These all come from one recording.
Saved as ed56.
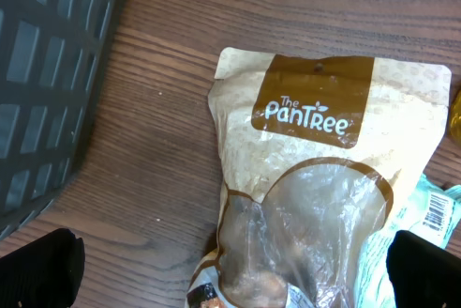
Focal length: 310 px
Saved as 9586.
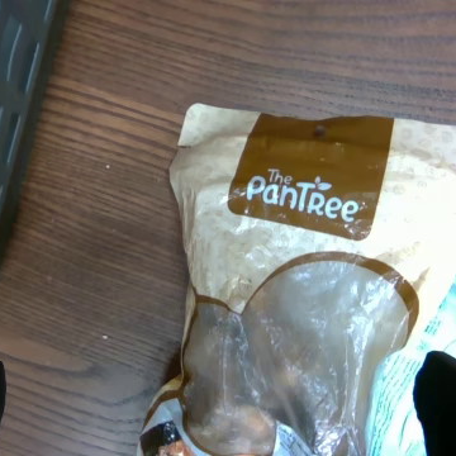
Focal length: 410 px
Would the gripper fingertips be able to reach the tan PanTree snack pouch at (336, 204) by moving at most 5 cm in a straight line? No.
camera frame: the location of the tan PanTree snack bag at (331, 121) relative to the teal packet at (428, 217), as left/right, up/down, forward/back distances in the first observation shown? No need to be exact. 8 cm left; 7 cm up; 2 cm back.
